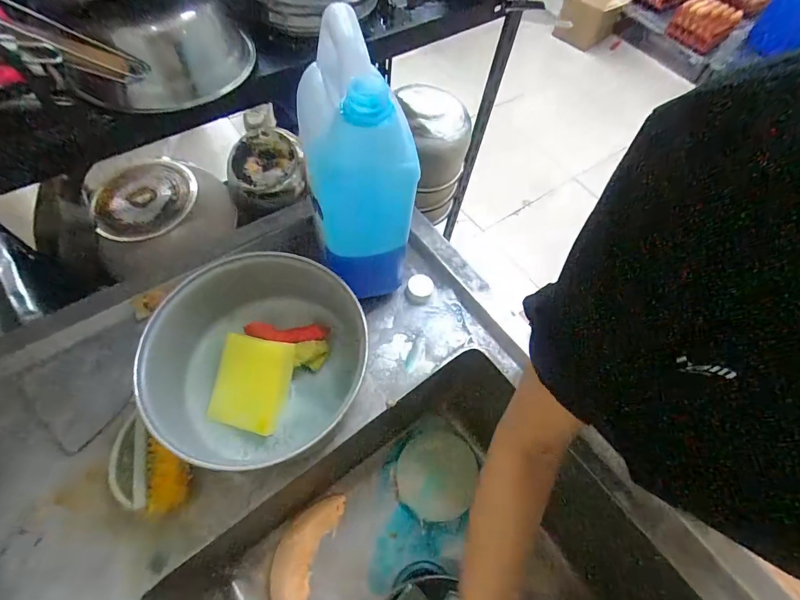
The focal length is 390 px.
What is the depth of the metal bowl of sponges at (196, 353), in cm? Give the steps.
Opposite edges: (134, 360), (367, 360)
Real size ≈ 28.8 cm
Size in the image = 367 − 134 = 233 px
Depth = focal length × real size ÷ size in the image = 390 × 28.8 ÷ 233 = 48.2 cm
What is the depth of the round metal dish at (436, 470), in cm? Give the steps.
Opposite edges: (436, 429), (436, 522)
Real size ≈ 18.7 cm
Size in the image = 522 − 429 = 93 px
Depth = focal length × real size ÷ size in the image = 390 × 18.7 ÷ 93 = 78.4 cm
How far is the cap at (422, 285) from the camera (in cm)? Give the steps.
Opposite edges: (407, 285), (434, 285)
Real size ≈ 4.3 cm
Size in the image = 434 − 407 = 27 px
Depth = focal length × real size ÷ size in the image = 390 × 4.3 ÷ 27 = 62.1 cm
